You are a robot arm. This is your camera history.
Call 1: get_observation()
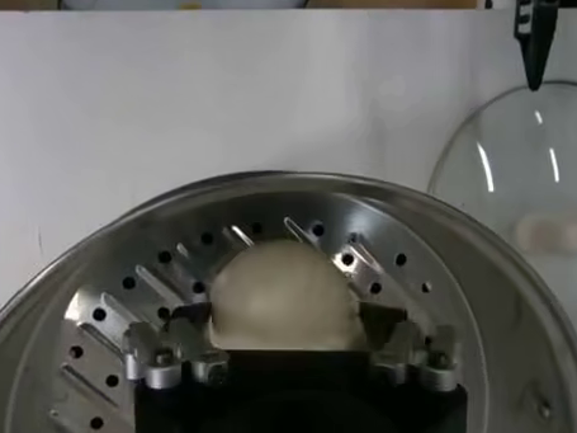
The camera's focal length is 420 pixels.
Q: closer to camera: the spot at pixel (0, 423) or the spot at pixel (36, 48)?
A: spot at pixel (0, 423)
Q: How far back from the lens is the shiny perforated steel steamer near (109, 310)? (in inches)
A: 8.4
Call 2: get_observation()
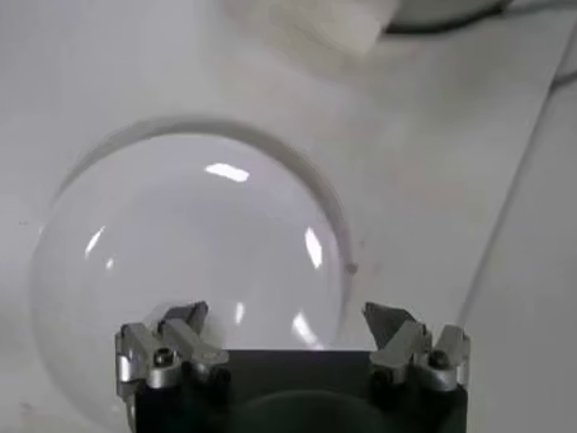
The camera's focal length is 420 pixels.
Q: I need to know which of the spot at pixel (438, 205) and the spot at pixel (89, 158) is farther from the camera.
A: spot at pixel (438, 205)
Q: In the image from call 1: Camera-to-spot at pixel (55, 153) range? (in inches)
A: 13.1
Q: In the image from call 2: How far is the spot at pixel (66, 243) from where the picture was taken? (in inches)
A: 15.4
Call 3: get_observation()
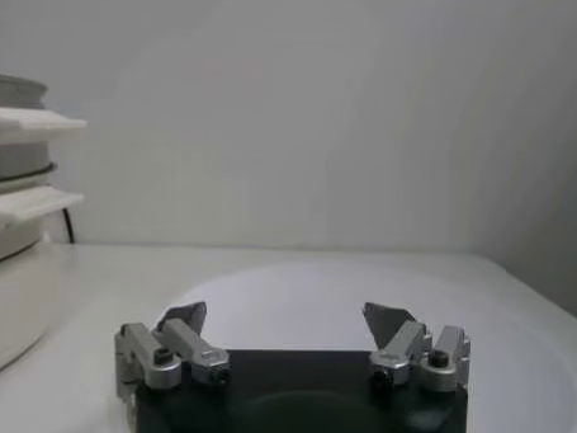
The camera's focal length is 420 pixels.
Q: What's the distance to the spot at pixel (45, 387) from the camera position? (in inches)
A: 11.7
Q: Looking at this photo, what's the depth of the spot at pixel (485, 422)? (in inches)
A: 10.6
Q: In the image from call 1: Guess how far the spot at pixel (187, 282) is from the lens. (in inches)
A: 8.7
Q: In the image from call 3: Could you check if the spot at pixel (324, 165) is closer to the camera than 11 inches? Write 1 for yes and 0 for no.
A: 0
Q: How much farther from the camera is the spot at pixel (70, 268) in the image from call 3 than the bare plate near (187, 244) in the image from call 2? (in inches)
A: 4.4
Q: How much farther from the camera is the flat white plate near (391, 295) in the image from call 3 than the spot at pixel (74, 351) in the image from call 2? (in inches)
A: 2.5
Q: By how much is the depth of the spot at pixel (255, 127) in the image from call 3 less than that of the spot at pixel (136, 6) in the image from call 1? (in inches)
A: 5.2
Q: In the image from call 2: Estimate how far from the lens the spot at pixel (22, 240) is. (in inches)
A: 15.5
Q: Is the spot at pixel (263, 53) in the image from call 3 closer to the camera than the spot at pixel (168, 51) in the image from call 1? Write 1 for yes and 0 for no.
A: 0
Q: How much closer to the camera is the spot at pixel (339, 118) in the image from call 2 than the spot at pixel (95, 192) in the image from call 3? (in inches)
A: 6.6
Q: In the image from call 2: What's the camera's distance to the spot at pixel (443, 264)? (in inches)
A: 19.2
